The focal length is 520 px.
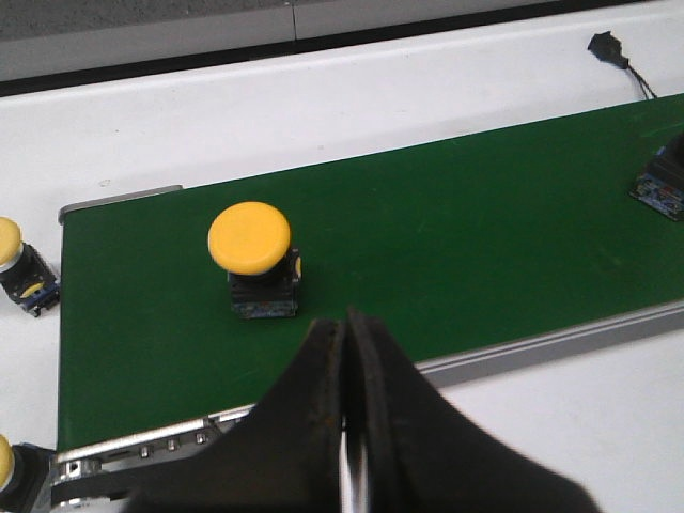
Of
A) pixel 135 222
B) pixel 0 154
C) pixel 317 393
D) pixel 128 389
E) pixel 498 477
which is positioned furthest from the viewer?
pixel 0 154

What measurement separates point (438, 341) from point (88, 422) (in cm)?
19.0

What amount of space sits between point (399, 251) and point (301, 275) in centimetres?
6.1

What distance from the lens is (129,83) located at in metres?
0.479

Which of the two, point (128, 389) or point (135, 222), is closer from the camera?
point (128, 389)

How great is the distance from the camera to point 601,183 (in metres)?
0.346

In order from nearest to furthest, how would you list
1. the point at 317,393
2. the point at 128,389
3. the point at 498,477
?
the point at 498,477 → the point at 317,393 → the point at 128,389

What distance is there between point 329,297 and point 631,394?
0.213 meters

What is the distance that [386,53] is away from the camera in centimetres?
50.1

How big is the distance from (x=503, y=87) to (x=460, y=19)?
0.298 feet

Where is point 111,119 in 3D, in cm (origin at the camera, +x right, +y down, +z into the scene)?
(-20.1, -9.9, 46.0)

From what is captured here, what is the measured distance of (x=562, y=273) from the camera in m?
0.314

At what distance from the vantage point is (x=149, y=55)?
1.565ft

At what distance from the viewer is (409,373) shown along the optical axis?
0.090 meters

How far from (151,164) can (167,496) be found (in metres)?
0.415

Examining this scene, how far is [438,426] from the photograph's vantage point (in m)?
0.073

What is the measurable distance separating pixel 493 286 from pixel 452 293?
0.97 inches

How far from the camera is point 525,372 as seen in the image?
1.163 ft

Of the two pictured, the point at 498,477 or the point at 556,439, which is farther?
the point at 556,439

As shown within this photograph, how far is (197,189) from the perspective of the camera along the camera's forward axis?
343 millimetres

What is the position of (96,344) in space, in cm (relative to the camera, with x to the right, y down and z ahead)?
(-13.6, 6.2, 29.3)

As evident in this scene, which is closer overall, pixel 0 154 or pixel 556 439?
pixel 556 439

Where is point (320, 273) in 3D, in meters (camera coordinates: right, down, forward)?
(-0.014, 0.024, 0.314)
